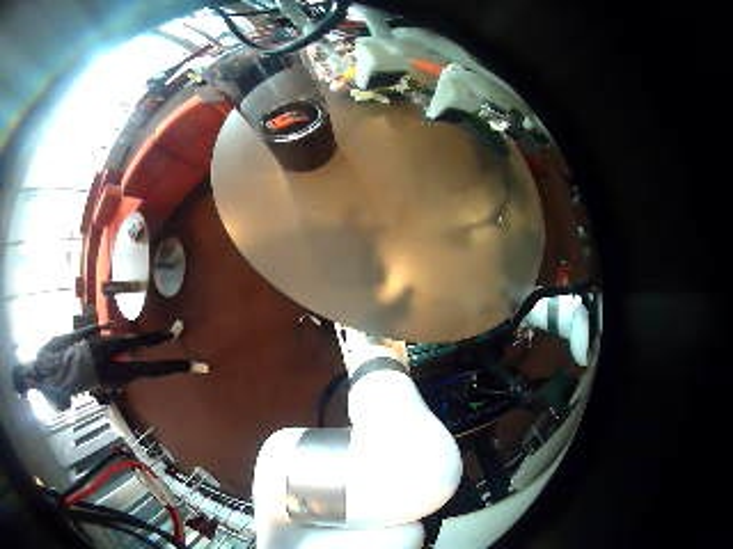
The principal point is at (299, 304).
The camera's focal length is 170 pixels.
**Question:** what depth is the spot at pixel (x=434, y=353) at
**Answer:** approximately 1.0 feet

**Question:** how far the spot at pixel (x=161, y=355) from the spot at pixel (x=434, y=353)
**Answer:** approximately 8.6 feet

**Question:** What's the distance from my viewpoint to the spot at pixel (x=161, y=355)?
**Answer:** approximately 5.9 feet

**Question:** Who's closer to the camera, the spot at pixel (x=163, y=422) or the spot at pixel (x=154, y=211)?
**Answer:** the spot at pixel (x=154, y=211)

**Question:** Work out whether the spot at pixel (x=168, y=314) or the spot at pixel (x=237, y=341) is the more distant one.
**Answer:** the spot at pixel (x=168, y=314)

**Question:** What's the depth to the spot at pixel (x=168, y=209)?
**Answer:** approximately 4.4 feet

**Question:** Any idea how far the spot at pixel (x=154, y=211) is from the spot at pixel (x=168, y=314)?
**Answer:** approximately 3.7 feet

